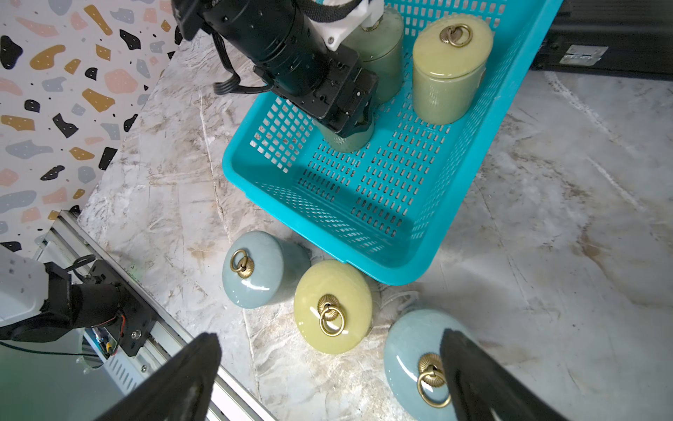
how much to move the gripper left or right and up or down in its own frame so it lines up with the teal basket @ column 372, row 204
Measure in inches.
Right by 2.2 inches / down by 2.0 inches

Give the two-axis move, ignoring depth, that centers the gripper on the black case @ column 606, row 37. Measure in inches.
Right by 11.4 inches / up by 5.0 inches

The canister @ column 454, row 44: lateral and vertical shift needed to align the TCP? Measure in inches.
Right by 4.9 inches / up by 4.7 inches

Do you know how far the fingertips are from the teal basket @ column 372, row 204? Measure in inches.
Approx. 9.6 inches

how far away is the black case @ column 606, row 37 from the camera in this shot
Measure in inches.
Approx. 9.8 inches

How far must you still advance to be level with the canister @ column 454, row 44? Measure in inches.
Approx. 8.9 inches

